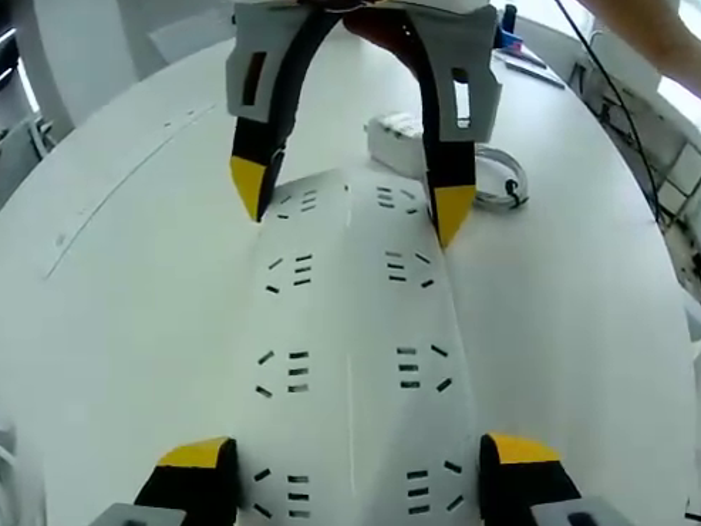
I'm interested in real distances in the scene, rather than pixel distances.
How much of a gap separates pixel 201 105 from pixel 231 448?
434mm

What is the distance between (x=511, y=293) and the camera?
15.6cm

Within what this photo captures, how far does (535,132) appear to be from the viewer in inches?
11.58

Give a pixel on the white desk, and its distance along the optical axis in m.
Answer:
(97,302), 0.157 m

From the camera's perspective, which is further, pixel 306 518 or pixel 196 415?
pixel 196 415

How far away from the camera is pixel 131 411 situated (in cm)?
11.4

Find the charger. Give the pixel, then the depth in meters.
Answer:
(398,132), 0.196 meters

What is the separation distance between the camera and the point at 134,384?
12.4cm

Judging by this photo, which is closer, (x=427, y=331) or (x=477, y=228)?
(x=427, y=331)

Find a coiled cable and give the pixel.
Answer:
(494,181)

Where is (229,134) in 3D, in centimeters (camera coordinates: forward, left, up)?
(27.7, 12.5, 13.8)

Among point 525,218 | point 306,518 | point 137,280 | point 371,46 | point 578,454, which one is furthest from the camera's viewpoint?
point 371,46

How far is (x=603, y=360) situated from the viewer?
0.414 feet

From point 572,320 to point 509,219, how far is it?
0.084 metres

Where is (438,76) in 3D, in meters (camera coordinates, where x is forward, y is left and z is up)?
(0.104, -0.036, 0.079)

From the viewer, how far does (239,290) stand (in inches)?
6.27

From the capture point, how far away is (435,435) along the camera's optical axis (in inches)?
3.45

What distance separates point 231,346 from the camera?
139 mm

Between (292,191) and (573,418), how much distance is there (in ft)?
0.653

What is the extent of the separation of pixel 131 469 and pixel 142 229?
17.4 centimetres
